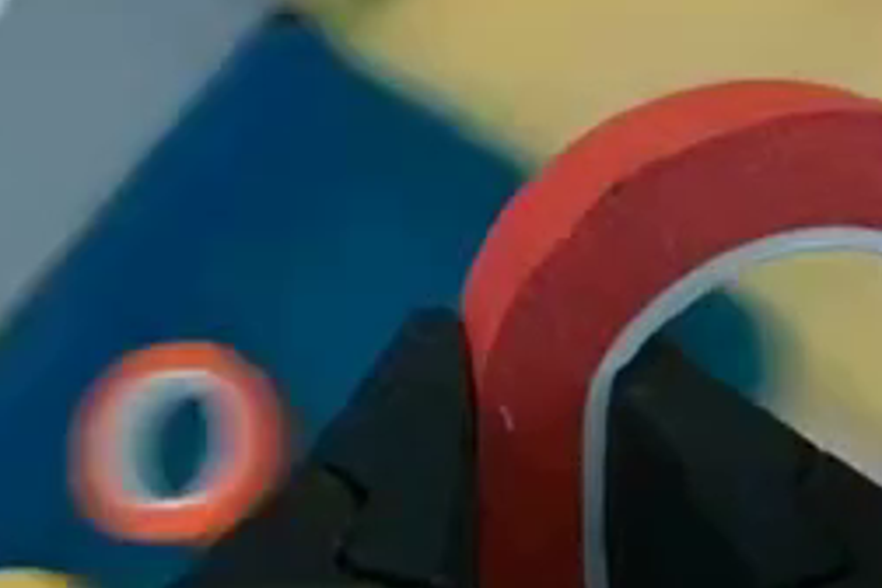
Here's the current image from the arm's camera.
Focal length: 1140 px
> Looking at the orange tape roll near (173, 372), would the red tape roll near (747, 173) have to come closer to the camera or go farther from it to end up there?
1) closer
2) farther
2) farther
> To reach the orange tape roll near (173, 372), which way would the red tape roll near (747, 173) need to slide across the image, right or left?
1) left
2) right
1) left
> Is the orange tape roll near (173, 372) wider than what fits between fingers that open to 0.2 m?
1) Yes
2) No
2) No
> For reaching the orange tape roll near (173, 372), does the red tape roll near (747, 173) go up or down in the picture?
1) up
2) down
2) down
